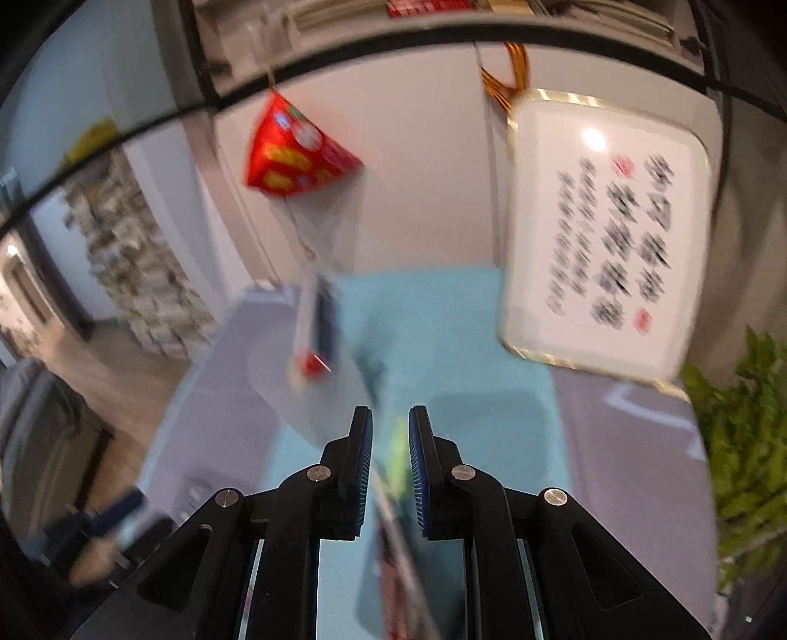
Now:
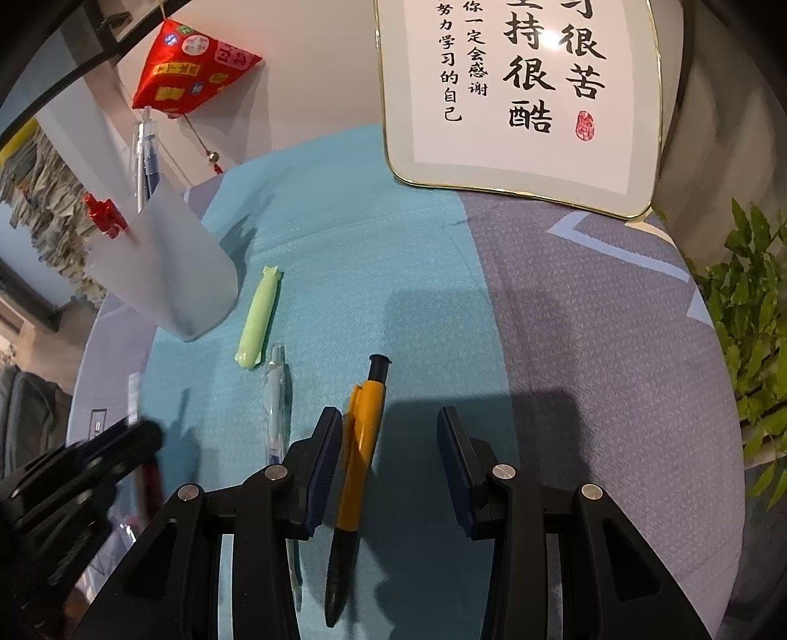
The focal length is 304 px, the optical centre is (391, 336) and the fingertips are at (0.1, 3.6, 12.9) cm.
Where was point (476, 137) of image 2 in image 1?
[568, 326]
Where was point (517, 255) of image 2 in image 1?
[584, 421]
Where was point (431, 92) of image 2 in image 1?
[544, 286]
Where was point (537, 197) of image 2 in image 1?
[600, 373]
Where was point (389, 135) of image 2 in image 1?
[507, 315]
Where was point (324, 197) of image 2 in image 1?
[443, 348]
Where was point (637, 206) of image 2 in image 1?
[668, 376]
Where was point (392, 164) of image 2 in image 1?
[504, 337]
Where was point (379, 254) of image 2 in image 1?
[489, 408]
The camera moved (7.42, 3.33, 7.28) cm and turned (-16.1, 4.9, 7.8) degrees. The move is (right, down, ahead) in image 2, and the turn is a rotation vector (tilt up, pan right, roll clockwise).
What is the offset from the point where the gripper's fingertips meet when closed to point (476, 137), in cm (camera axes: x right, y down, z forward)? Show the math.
In image 1: (568, 326)
Lens distortion: too large to triangulate
Estimated depth ≈ 15.9 cm
Right of the camera ≈ 5.5 cm
Down from the camera ≈ -12.7 cm
Offset = (right, down, depth) - fingertips = (5.5, -12.7, 15.9) - (0.1, 3.6, 12.9) = (5.4, -16.3, 3.0) cm
Is that point where the fingertips would close? no
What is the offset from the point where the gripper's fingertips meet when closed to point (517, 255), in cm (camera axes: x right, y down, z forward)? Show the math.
In image 1: (584, 421)
Lens distortion: too large to triangulate
Estimated depth ≈ 15.5 cm
Right of the camera ≈ 7.1 cm
Down from the camera ≈ -4.5 cm
Offset = (right, down, depth) - fingertips = (7.1, -4.5, 15.5) - (0.1, 3.6, 12.9) = (7.0, -8.1, 2.6) cm
Is that point where the fingertips would close? no
